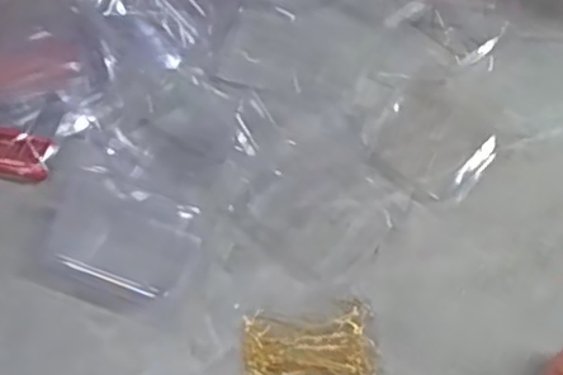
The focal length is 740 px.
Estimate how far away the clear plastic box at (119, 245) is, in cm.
43.5
